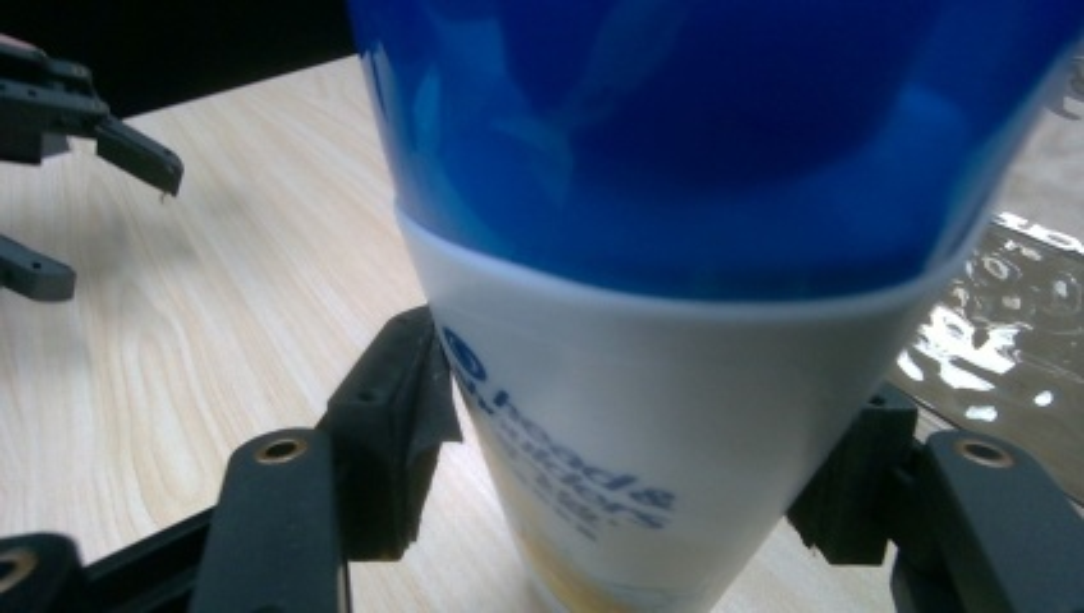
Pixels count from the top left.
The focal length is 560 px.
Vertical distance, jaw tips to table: 90 millimeters.
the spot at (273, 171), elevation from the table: 0 millimeters.
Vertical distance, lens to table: 171 millimeters.
